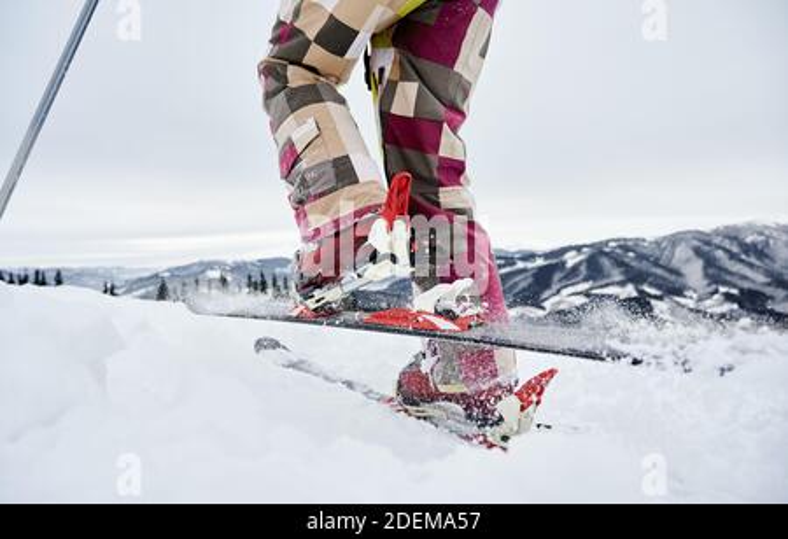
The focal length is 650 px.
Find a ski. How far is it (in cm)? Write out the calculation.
Position in the image: (475, 335)
Edges: (188, 303), (640, 363)
Apparent size = sqrt((640 - 188)^2 + (363 - 303)^2) = 456 px
True size: about 95.2 cm
Distance from the camera = focal length * true size / apparent size = 650 * 95.2 / 456 = 135.7 cm
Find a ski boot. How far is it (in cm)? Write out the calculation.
Position in the image: (356, 258)
Edges: (296, 310), (410, 186)
Apparent size = sqrt((410 - 296)^2 + (310 - 186)^2) = 168 px
True size: about 33.6 cm
Distance from the camera = focal length * true size / apparent size = 650 * 33.6 / 168 = 130.0 cm
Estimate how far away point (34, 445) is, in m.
1.136
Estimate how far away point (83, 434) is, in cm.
117.0
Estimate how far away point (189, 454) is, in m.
1.149
